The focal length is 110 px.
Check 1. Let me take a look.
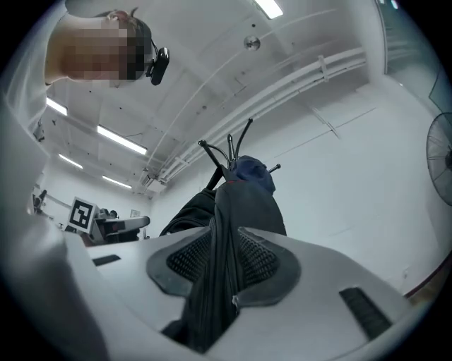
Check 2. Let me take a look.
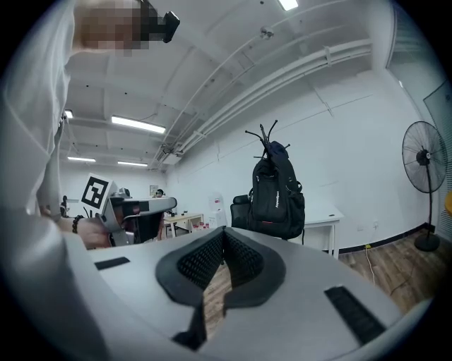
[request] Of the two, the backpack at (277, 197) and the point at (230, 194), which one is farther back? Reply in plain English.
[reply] It would be the point at (230, 194).
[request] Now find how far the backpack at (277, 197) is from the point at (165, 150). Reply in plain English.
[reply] Around 3.83 metres, point to point.
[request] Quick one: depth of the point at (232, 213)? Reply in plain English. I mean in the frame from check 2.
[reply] 1.98 metres, roughly.
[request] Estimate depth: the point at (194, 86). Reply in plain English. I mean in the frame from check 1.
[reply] That's 1.70 metres.
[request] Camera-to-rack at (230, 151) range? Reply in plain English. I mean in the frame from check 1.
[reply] Roughly 0.52 metres.
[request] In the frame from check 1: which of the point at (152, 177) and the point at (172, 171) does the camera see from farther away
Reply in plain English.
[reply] The point at (152, 177) is the more distant one.
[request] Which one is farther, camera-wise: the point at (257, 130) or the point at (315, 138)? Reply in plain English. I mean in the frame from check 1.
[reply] Farther: the point at (257, 130)
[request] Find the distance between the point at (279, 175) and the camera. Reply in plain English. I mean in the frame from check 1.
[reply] Estimated at 1.27 metres.
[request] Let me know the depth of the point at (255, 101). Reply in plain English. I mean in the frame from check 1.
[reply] Its depth is about 1.20 metres.
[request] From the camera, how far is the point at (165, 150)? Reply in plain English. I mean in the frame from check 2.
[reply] 3.36 metres.
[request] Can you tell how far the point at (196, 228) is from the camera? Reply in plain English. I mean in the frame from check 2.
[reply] The depth is 2.66 metres.
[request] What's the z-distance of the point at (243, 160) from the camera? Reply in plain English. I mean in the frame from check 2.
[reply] I'd say 2.19 metres.
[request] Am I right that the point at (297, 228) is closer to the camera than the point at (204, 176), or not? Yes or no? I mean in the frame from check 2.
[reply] yes
